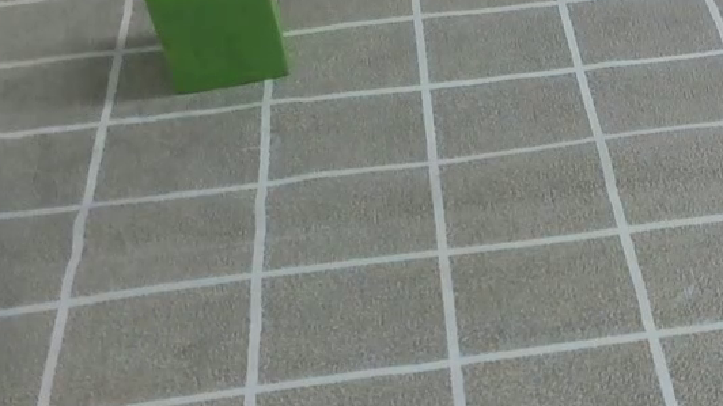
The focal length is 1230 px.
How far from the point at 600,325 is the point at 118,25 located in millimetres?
217

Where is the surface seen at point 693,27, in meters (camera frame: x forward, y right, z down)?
(0.394, 0.107, -0.057)

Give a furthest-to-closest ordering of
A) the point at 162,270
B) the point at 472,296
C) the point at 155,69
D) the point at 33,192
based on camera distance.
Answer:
the point at 155,69 > the point at 33,192 > the point at 162,270 > the point at 472,296

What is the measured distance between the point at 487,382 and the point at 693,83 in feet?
0.44

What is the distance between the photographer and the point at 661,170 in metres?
0.34

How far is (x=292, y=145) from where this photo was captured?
0.37m

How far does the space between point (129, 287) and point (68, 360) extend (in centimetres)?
2.7

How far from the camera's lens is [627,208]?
1.083 ft

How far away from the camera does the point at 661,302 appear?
30.0cm

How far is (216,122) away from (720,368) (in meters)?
0.18

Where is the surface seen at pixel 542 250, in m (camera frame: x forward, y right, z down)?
(0.322, 0.047, 0.012)

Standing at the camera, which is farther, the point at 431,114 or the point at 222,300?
the point at 431,114

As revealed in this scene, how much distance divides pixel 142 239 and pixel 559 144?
11.9cm

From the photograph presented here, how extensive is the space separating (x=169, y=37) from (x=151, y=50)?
0.120 feet

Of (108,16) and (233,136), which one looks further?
(108,16)

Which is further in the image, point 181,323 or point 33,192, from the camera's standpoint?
point 33,192

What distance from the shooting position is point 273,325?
315 mm

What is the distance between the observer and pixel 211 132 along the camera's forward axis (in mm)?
385

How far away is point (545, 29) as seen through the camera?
1.329 feet

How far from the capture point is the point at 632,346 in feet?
0.95

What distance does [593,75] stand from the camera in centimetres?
38.2

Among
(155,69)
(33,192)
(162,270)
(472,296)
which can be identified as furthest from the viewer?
(155,69)

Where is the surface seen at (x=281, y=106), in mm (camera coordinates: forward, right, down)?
(390, -24, -29)
